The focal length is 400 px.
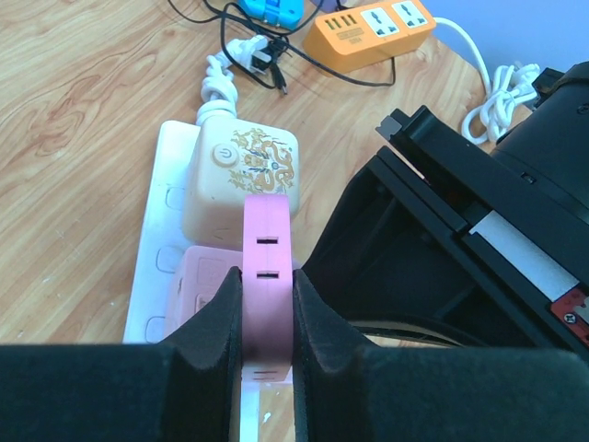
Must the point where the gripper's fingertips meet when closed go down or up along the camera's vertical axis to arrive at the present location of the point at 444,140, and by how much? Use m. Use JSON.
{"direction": "up", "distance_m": 0.045}

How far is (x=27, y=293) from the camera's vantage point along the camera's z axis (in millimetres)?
222

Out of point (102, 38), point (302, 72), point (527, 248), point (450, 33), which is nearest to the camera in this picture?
point (527, 248)

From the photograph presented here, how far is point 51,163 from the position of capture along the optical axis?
0.845 ft

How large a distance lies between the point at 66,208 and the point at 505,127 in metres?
0.43

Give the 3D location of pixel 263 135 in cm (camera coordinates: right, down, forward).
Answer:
(-1.8, -4.7, 22.2)

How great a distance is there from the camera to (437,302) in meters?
0.12

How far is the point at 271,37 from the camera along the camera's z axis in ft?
1.22

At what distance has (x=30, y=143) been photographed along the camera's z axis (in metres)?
0.26

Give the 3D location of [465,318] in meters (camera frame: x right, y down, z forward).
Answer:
(0.050, 0.029, 0.118)

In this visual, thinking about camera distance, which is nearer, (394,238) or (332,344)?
(332,344)

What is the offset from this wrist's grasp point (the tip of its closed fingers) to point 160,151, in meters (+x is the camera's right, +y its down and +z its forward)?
(-0.084, -0.068, 0.120)

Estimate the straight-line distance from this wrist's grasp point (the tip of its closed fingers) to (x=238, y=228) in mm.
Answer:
75

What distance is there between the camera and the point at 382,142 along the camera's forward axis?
39.2 cm

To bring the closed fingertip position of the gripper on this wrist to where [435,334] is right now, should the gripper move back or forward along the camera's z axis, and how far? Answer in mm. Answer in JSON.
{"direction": "back", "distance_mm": 30}

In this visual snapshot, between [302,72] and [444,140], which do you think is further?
[302,72]

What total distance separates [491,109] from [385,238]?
372 millimetres

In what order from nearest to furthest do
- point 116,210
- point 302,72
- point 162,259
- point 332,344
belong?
point 332,344 < point 162,259 < point 116,210 < point 302,72

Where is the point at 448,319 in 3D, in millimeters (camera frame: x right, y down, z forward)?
(46, 29, 120)

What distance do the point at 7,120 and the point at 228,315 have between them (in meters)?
0.26

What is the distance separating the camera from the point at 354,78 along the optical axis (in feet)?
1.35

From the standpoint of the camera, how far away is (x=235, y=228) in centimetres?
21.8

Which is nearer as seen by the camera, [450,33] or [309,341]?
[309,341]

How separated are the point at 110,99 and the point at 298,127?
15.6 cm

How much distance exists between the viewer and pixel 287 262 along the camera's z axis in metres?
0.13

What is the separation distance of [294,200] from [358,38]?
9.94 inches

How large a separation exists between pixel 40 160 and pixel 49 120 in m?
0.03
